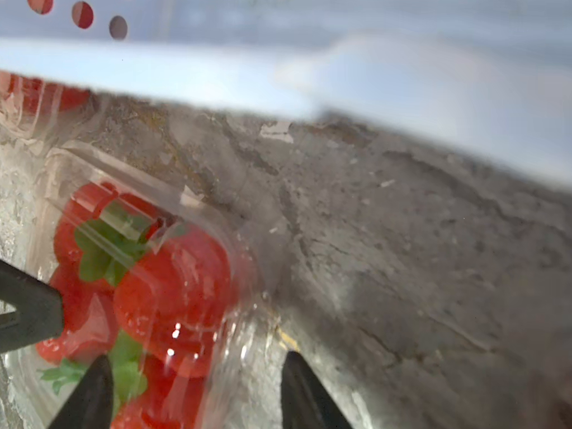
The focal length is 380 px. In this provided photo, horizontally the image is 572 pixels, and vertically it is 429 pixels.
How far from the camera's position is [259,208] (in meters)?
0.131

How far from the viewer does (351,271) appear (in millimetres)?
120

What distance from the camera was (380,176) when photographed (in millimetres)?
114

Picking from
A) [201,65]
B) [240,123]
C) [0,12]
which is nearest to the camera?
[201,65]

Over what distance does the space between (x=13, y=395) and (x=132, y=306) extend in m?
0.185

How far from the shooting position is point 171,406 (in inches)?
4.57

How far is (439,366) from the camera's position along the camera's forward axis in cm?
11.3

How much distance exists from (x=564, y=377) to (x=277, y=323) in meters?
0.069

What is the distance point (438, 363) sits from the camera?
11.3 cm

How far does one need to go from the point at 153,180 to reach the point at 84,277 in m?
0.050

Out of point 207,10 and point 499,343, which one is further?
point 207,10

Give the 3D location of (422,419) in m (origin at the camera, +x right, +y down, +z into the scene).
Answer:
(0.033, 0.048, 0.116)

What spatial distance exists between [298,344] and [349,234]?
1.49 inches

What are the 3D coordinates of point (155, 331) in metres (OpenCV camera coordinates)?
(-0.039, 0.032, 0.109)

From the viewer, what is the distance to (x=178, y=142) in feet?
0.476

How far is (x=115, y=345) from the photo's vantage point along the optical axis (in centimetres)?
11.3

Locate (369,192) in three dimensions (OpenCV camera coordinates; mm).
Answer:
(22, -7, 116)

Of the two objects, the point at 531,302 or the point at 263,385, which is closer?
the point at 531,302

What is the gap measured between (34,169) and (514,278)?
8.73 inches

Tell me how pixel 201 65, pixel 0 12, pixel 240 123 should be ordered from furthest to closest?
pixel 240 123
pixel 0 12
pixel 201 65

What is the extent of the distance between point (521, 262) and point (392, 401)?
48 millimetres

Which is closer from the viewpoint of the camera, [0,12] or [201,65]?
[201,65]

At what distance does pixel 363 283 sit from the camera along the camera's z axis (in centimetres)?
11.9
